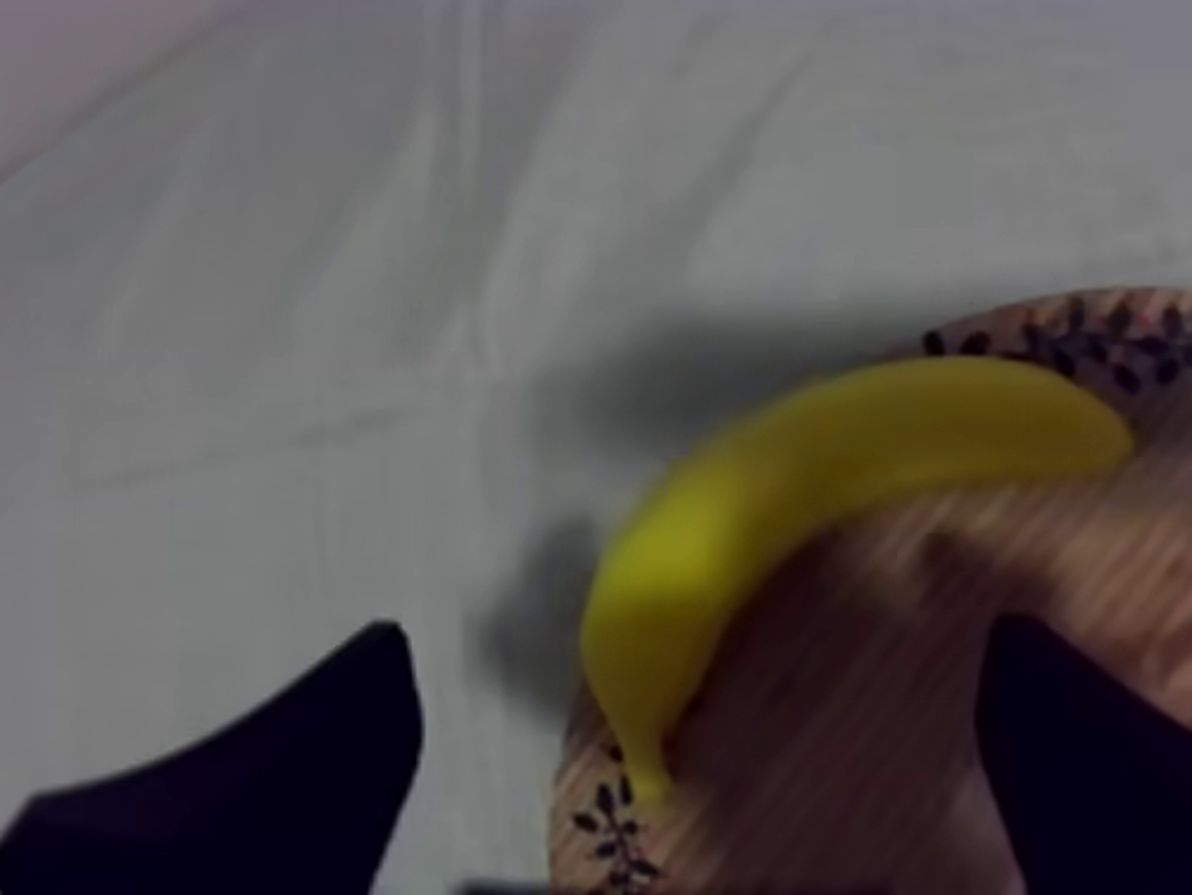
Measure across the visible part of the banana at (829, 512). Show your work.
Actual span ≈ 13.0 cm
Opposite edges: (591, 686), (1032, 365)
Span in pixels = √((1032 - 591)² + (686 - 365)²) = 545 px
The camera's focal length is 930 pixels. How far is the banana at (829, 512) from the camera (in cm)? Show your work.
Distance = focal length × actual span / span in pixels = 930 × 13.0 / 545 = 22.2 cm
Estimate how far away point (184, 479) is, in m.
0.31
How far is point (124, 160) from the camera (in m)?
0.35
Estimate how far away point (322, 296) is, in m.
0.30
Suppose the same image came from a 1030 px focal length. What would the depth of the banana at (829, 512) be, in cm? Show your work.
Distance = focal length × actual span / span in pixels = 1030 × 13.0 / 545 = 24.6 cm
